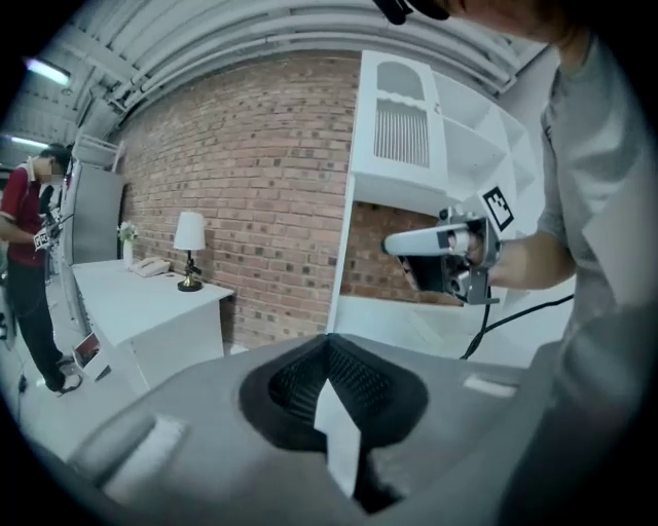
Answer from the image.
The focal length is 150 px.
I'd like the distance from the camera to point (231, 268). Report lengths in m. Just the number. 0.780
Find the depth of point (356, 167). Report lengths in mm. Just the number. 397
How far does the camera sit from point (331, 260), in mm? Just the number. 755
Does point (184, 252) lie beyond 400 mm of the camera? Yep.
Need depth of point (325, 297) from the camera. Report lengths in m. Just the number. 0.776
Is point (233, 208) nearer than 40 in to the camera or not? Yep.
